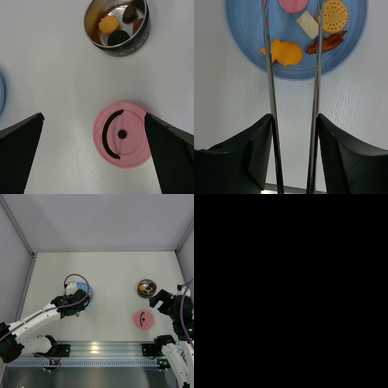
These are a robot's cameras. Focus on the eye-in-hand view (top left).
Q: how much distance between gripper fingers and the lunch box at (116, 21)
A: About 252 mm
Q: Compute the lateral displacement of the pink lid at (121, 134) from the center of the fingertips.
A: 51 mm to the right
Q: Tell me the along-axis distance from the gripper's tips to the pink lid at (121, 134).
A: About 61 mm
